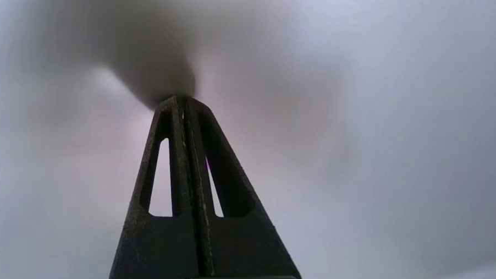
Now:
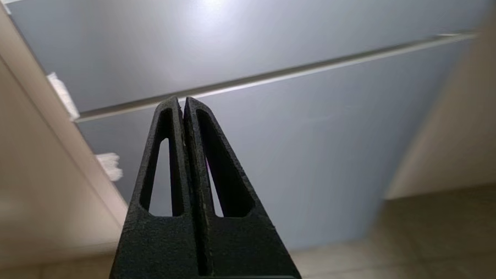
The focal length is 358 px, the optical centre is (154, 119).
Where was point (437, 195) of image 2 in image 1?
out of view
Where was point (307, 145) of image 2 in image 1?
[463, 278]
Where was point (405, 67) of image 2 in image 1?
out of view
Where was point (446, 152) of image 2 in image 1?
out of view
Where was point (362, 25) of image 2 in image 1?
out of view
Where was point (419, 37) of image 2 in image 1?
out of view
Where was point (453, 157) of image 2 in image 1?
out of view
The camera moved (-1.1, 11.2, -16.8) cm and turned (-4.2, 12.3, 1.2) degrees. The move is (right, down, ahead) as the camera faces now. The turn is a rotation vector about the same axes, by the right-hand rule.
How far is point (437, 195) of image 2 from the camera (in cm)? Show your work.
Match in image 1: out of view, so can't triangulate
Depth by eye ≈ 113.0 cm
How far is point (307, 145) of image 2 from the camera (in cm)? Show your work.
Match in image 1: (463, 278)
Lens distortion: small
Corrected for the turn = (463, 278) rotated by (4.2, -12.3, -1.2) degrees = (345, 224)
Disparity in y = 224 - 145 = 79 px
Pixels from centre = 224 - 119 = 105 px
Depth = (focal length * move down - pixels from centre * move ahead) / disparity = (358 * 11.2 - 105 * (-16.8)) / 79 = (4009.6 - (-1764)) / 79 = 5773.6 / 79 = 73.1 cm
